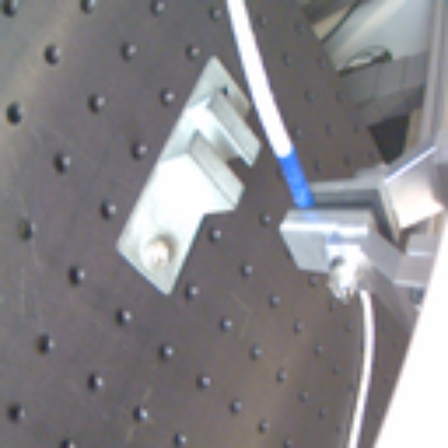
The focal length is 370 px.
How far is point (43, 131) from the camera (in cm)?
13.3
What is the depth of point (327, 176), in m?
0.23
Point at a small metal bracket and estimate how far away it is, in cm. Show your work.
Location: (190, 176)
Opposite edges: (158, 160), (236, 199)
Size in the image = √((236 − 158)² + (199 − 160)²) = 87 px
True size ≈ 3.7 cm
Distance from the camera = focal length × true size / size in the image = 370 × 3.7 / 87 = 15.7 cm
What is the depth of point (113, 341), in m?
0.15
